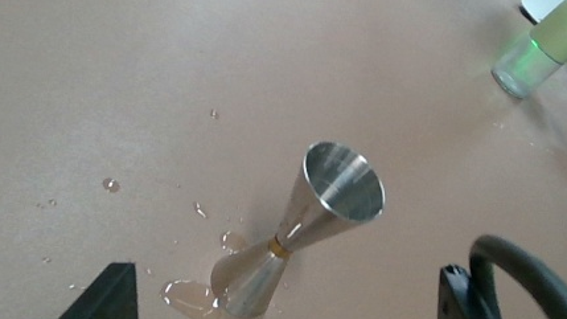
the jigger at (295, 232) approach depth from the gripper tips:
11 cm
